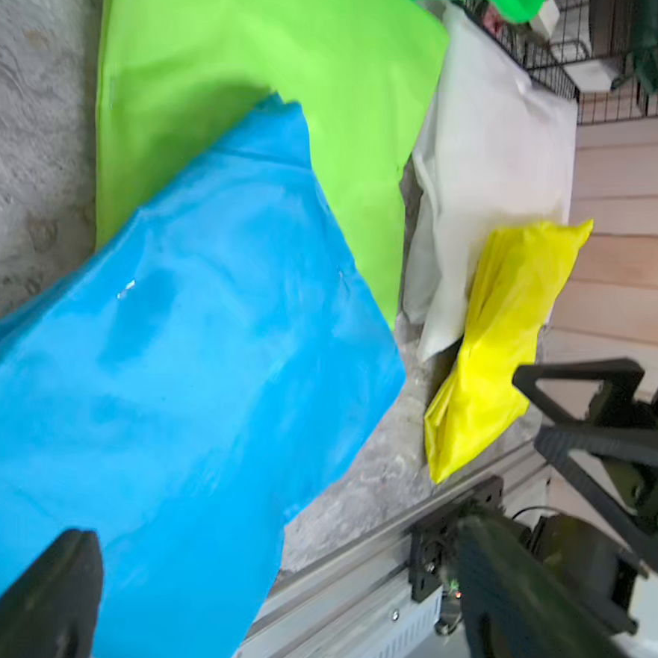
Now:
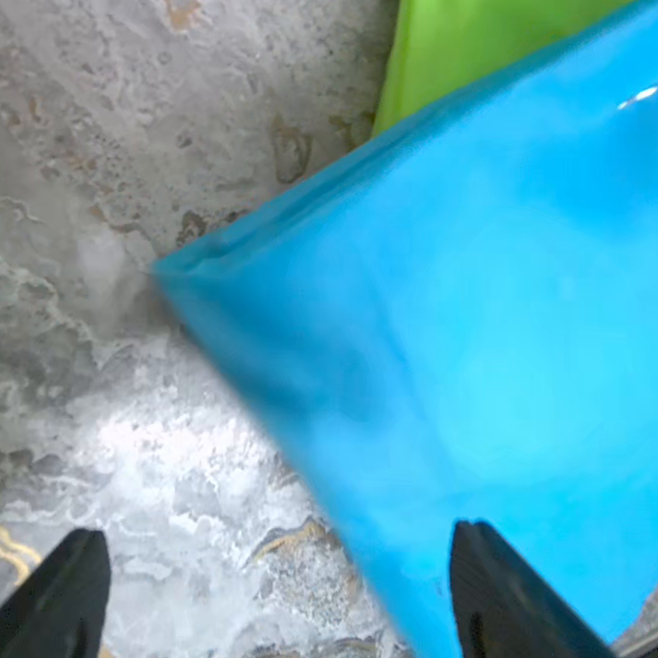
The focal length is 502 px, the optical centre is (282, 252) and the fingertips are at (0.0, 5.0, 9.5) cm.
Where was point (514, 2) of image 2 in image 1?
[174, 136]
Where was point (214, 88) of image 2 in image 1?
out of view
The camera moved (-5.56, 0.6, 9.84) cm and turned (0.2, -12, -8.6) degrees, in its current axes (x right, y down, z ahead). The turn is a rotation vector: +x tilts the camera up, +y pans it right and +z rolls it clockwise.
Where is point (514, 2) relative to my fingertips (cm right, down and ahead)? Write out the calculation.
Same point in image 1: (174, 136)
Lens distortion: small
With the camera's turn undone = (174, 136) rotated by (-0.2, 12, 8.6) degrees = (298, 133)
Parallax in x = 298 - 514 = -216 px
Pixels from centre = 298 - 282 = 16 px
Depth = (focal length * move right - pixels from centre * move ahead) / parallax = (502 * (-5.56) - 16 * 9.84) / (-216) = (-2791.12 - 157.44) / (-216) = -2948.56 / (-216) = 13.7 cm
Right of the camera ≈ 6.4 cm
Down from the camera ≈ -6.4 cm
Offset = (right, down, depth) - fingertips = (6.4, -6.4, 13.7) - (0.0, 5.0, 9.5) = (6.4, -11.4, 4.2) cm
If I closed now, would that point be between the fingertips? no
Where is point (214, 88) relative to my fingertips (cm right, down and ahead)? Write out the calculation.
Same point in image 1: out of view, so can't triangulate
Depth by eye ≈ 11.9 cm
Right of the camera ≈ -1.6 cm
Down from the camera ≈ -3.6 cm
Offset = (right, down, depth) - fingertips = (-1.6, -3.6, 11.9) - (0.0, 5.0, 9.5) = (-1.6, -8.6, 2.4) cm
If I closed now, would that point be between the fingertips? no
